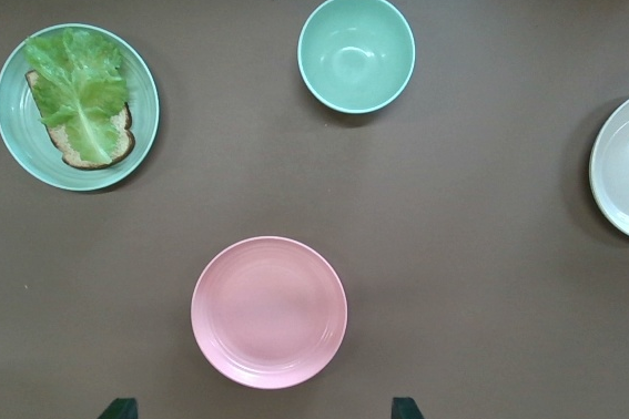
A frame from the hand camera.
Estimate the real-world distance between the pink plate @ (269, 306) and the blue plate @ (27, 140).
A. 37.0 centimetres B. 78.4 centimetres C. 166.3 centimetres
A
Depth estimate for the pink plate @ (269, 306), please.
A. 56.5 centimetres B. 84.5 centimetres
A
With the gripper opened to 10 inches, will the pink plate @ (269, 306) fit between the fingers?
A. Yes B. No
A
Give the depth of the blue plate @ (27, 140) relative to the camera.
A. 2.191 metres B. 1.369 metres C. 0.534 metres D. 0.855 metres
C
